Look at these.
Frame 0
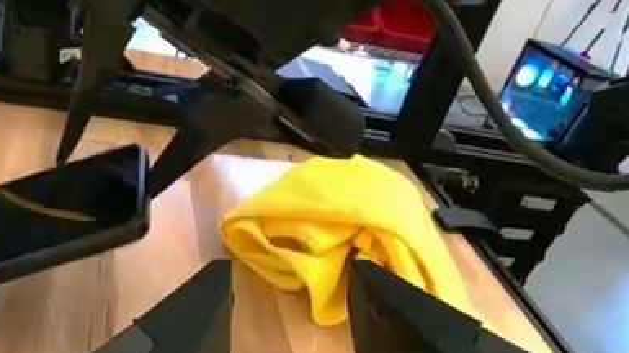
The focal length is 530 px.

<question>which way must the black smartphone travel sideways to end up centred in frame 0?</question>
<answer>Right</answer>
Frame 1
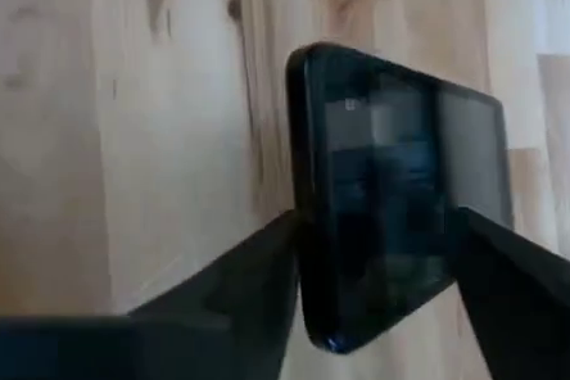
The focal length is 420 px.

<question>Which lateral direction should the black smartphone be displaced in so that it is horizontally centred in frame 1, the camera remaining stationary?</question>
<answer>Left</answer>
